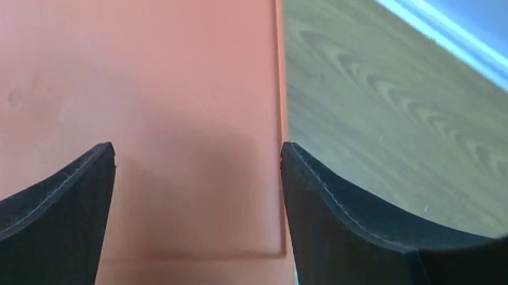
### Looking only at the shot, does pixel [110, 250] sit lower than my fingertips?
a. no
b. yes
b. yes

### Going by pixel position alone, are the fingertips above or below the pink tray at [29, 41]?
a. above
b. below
b. below

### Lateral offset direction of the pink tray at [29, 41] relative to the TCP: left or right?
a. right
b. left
b. left

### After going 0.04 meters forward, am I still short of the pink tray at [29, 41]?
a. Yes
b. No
a. Yes

